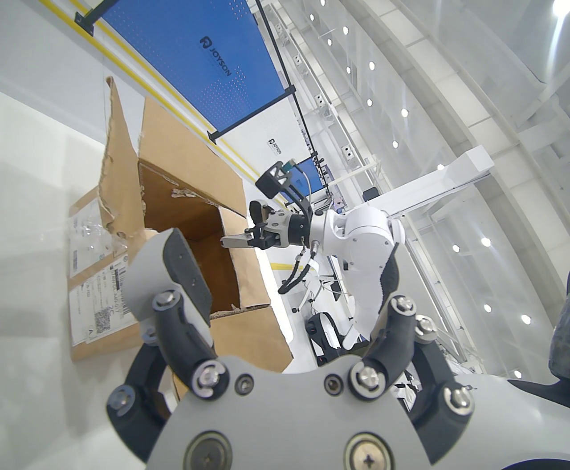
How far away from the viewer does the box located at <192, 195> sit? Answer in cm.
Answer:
About 41.2 cm
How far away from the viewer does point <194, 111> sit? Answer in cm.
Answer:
About 218.3 cm
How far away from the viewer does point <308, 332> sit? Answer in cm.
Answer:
About 286.0 cm
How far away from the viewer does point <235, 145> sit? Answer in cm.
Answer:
About 281.4 cm
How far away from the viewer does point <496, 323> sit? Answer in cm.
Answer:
About 591.4 cm
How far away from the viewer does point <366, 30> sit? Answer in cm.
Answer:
About 625.1 cm
